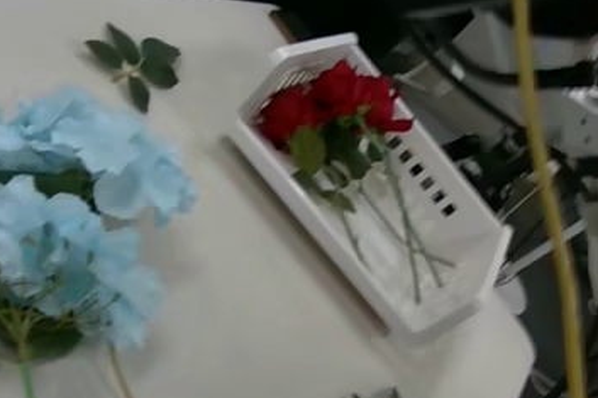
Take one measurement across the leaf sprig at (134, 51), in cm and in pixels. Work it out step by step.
Actual span ≈ 9.3 cm
Edges: (110, 23), (166, 89)
Apparent span = √((166 − 110)² + (89 − 23)²) = 87 px
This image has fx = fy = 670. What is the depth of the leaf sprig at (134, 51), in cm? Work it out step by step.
Distance = focal length × actual span / apparent span = 670 × 9.3 / 87 = 71.6 cm
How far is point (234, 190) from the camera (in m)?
0.735
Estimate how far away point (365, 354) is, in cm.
73.8
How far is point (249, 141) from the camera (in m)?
0.740
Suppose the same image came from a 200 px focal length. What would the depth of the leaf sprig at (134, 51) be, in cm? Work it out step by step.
Distance = focal length × actual span / apparent span = 200 × 9.3 / 87 = 21.4 cm
